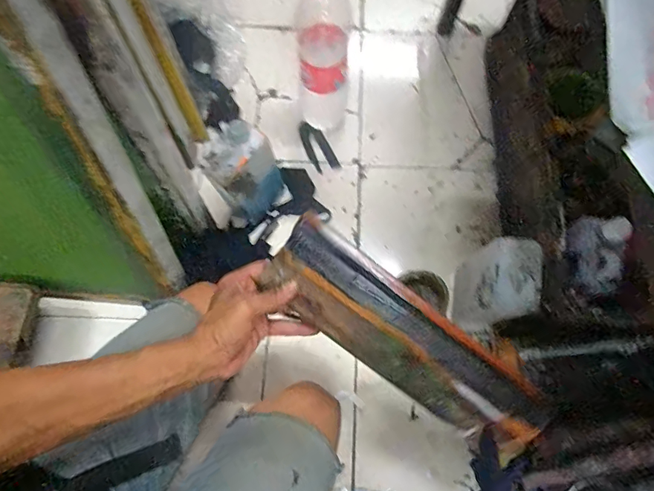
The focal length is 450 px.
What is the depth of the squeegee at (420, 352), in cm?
46.5
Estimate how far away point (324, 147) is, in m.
0.843
